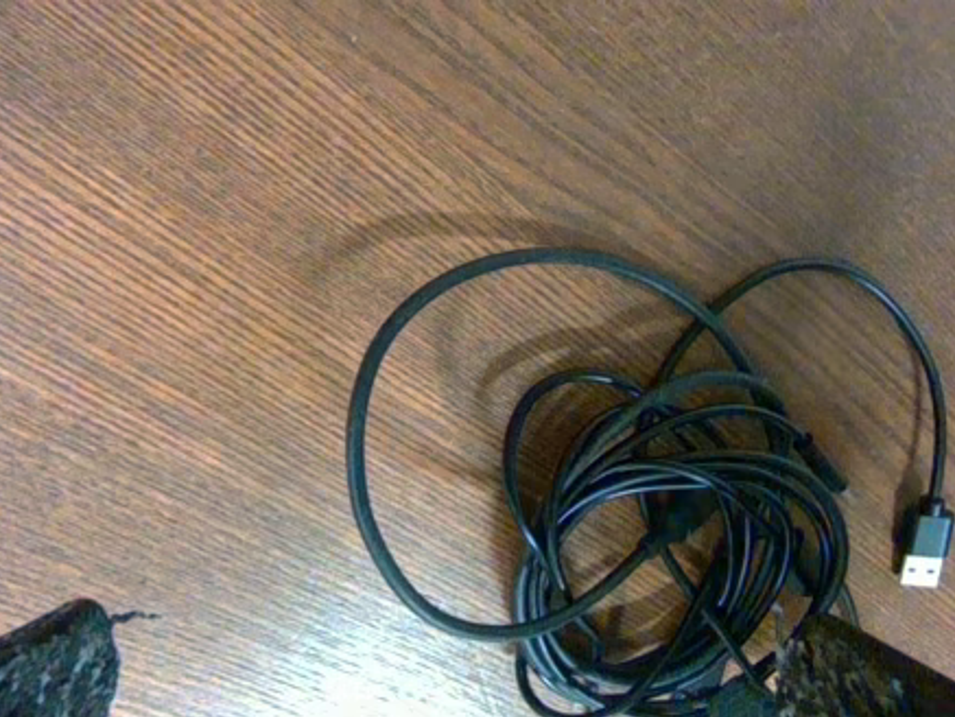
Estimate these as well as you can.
the plug at (929, 516) distance from fingertips	22.6 cm
